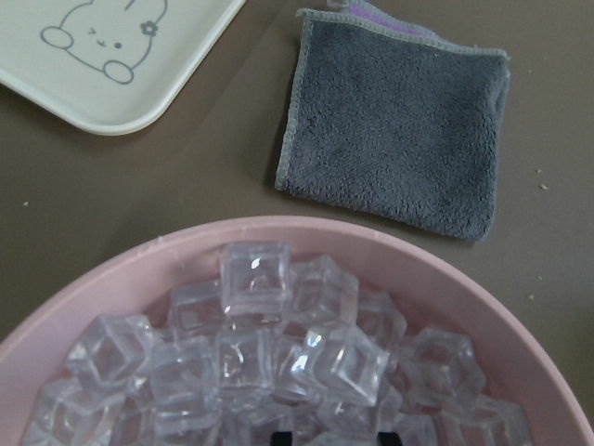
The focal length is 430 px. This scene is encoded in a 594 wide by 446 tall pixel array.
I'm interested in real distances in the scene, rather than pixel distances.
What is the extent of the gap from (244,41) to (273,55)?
0.020m

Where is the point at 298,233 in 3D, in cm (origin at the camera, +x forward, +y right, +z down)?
(14.2, 0.0, 0.4)

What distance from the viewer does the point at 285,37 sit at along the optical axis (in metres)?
0.266

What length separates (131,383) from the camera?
0.489 ft

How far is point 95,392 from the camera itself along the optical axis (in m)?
0.146

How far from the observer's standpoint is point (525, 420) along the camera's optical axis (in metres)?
0.151

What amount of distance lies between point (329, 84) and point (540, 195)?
14.4 cm

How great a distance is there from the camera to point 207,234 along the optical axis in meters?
0.132

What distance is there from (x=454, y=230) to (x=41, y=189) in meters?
0.223

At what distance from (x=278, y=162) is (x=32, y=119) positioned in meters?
0.138

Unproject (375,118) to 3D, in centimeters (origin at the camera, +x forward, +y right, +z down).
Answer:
(24.8, 4.5, -6.0)

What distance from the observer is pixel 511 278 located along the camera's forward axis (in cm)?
24.3

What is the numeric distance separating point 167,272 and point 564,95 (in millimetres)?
274

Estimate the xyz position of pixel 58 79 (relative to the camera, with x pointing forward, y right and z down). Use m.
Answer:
(0.242, -0.135, -0.080)

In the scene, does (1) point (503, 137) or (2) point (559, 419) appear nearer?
(2) point (559, 419)

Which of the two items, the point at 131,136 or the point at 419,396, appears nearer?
the point at 419,396

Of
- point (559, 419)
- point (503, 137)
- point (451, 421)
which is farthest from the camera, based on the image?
point (503, 137)

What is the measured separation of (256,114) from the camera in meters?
0.251

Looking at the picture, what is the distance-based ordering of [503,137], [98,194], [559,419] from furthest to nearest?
[503,137] → [98,194] → [559,419]

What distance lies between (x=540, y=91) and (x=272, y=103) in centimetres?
17.4

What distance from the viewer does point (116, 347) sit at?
14.6 centimetres

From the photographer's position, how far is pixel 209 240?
0.446 ft

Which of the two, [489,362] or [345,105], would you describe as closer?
[489,362]
